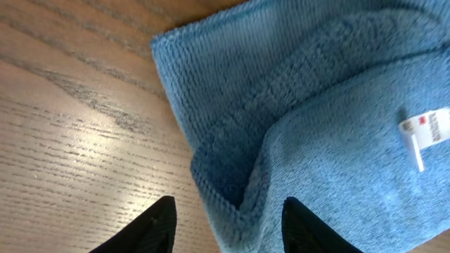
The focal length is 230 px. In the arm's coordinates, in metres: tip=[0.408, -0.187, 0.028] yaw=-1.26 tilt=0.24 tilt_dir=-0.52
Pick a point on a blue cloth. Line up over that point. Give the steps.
Blue cloth: at (296, 76)
Where the gripper would land: (224, 207)
Gap right in the picture: about 0.038 m
Gap up in the picture: about 0.052 m
Picture right, in the arm's axes = (cos(yaw), sin(yaw)) = (cos(-1.26), sin(-1.26)) = (0.306, -0.952)
Picture up, in the arm's axes = (-sin(yaw), cos(yaw)) = (0.952, 0.306)
Move = gap right * picture right + gap up * picture up = 0.038 * (0.306, -0.952) + 0.052 * (0.952, 0.306) = (0.061, -0.020) m
New position = tip + move = (0.408, -0.187) + (0.061, -0.020) = (0.469, -0.207) m
Distance to move = sqrt(0.061^2 + (-0.020)^2) = 0.064 m
Lined up before moving (within 0.02 m)? 0.064 >= 0.02, so no
